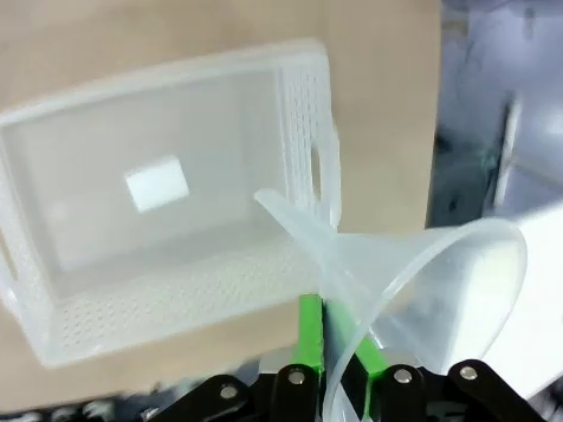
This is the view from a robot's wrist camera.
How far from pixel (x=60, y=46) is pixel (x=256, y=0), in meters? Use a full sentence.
Pixel (x=60, y=46) lies at a distance from pixel (x=256, y=0) of about 0.172 meters.
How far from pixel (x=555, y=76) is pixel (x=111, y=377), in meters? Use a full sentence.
Pixel (x=555, y=76) lies at a distance from pixel (x=111, y=377) of about 2.227 meters.
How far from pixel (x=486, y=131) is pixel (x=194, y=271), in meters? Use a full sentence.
Pixel (x=486, y=131) lies at a distance from pixel (x=194, y=271) of about 1.714 meters.
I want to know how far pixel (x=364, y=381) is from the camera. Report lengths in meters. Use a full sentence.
Measured from the camera, pixel (x=364, y=381) is 0.112 meters away.
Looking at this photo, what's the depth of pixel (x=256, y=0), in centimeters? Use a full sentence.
Looking through the camera, pixel (x=256, y=0) is about 34.9 centimeters away.
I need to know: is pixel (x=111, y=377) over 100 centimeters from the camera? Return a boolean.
False
